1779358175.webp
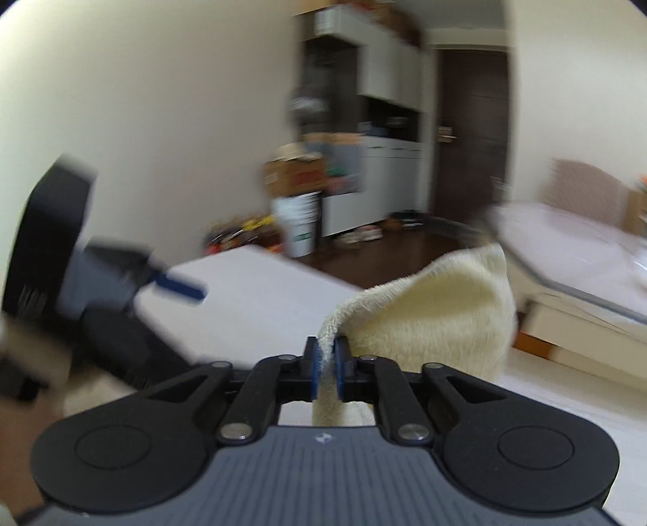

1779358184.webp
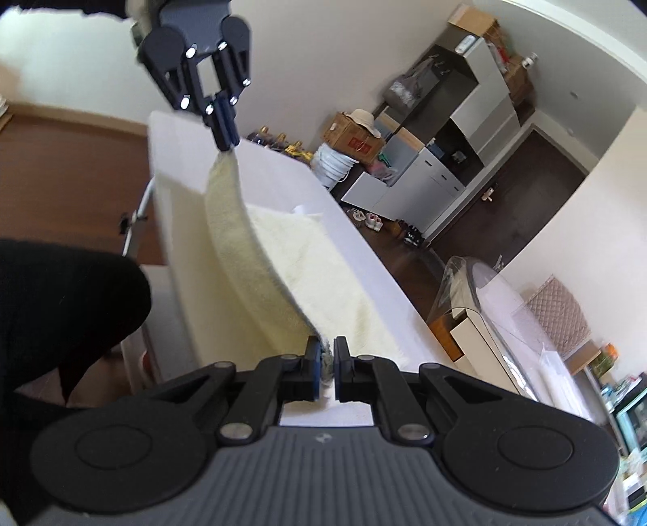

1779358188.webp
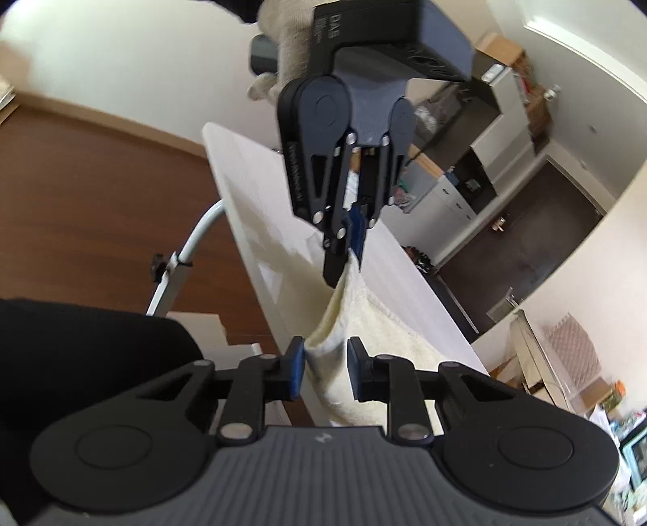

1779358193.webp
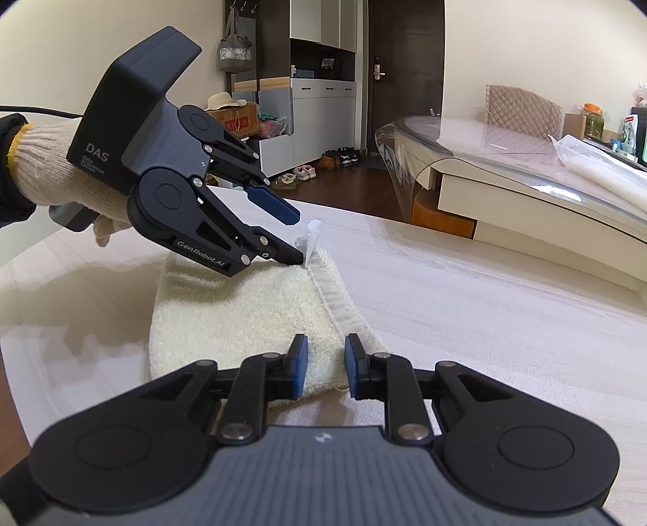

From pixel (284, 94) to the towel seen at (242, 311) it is 8 ft.
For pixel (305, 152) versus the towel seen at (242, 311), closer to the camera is the towel seen at (242, 311).
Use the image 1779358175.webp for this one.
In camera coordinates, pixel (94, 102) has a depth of 3 ft.
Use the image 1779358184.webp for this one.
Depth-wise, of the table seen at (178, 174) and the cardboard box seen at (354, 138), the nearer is the table.
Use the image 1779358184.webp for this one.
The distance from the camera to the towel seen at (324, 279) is 1 ft.
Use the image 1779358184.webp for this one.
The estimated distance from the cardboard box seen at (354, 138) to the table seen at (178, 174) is 6 ft.
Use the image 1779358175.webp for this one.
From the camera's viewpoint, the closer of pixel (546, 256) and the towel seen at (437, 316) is the towel seen at (437, 316).
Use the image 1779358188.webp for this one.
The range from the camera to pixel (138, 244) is 3 ft.
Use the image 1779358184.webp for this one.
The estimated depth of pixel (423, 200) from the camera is 10 ft.
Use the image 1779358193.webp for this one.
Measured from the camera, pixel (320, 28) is 7 ft away.
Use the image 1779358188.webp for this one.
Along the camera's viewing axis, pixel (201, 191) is 5 ft out.
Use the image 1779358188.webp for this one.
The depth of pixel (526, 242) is 9 ft.
